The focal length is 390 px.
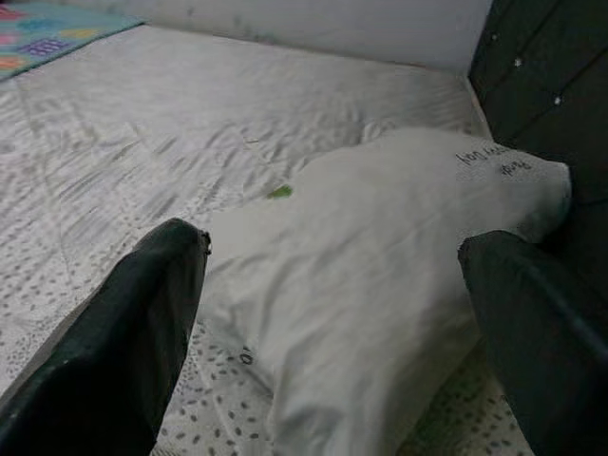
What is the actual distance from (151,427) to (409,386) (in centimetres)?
30.1

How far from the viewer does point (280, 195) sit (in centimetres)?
48.0

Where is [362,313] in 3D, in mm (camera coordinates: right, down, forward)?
(52, 80, 350)

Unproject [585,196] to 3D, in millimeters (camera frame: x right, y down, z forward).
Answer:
(413, -42, 572)

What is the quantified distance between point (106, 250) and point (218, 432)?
318 millimetres

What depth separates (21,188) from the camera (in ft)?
2.19

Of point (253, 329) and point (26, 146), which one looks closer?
point (253, 329)

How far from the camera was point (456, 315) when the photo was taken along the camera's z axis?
382 mm

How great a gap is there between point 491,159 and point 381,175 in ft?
0.61

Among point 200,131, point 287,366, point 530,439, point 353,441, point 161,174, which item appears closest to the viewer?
point 530,439

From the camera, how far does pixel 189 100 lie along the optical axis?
992 millimetres

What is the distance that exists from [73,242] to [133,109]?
0.47 meters

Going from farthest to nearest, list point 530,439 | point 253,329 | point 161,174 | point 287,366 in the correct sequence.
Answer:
1. point 161,174
2. point 253,329
3. point 287,366
4. point 530,439

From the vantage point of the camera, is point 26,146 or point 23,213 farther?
point 26,146

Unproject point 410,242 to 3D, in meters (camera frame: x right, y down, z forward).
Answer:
(0.111, 0.019, 0.407)

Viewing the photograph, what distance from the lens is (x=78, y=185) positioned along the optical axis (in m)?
0.68

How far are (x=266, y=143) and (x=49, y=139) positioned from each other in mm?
444

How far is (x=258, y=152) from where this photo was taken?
826mm

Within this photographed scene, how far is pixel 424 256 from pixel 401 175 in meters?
0.13

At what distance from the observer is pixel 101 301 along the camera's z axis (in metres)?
0.06

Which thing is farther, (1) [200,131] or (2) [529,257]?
(1) [200,131]

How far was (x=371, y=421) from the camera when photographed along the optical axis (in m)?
0.30

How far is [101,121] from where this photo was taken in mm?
870
